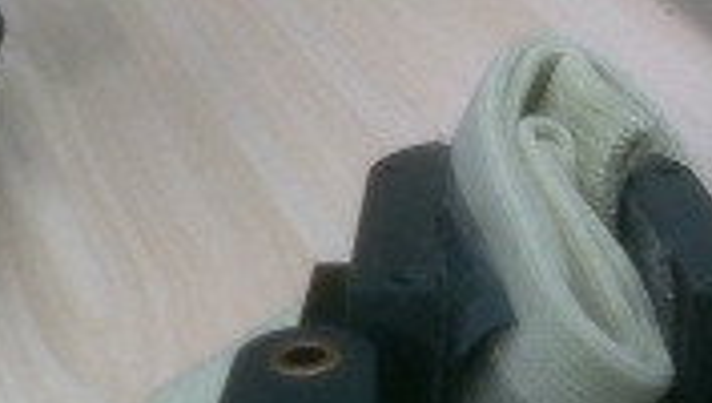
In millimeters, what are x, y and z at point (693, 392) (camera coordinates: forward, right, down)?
(74, 29, 16)

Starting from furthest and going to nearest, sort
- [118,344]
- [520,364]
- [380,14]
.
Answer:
[380,14] > [118,344] > [520,364]

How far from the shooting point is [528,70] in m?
0.100

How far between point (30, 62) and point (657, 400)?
23.6cm

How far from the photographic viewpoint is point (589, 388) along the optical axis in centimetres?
7.4

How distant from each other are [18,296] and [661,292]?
0.180 m

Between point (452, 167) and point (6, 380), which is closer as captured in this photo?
point (452, 167)

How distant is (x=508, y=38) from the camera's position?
21.7cm

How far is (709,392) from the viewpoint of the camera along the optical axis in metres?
0.073

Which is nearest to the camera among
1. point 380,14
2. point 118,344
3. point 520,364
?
point 520,364

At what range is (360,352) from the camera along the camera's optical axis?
0.071 metres

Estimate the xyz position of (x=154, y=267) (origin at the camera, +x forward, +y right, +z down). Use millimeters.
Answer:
(213, -47, 15)

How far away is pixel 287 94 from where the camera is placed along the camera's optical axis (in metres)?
0.230

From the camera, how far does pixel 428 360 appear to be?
74 millimetres

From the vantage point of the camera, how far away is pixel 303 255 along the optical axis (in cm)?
20.1

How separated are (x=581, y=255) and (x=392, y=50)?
5.98 inches

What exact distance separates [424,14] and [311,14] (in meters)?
0.033

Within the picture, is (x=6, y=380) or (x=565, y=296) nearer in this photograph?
(x=565, y=296)

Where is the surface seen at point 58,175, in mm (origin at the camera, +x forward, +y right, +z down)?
(239, -78, -7)

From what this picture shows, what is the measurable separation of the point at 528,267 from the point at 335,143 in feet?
0.457

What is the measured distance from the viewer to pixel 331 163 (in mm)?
213

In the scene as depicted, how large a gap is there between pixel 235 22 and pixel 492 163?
6.88 inches

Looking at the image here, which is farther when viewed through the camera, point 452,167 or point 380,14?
point 380,14
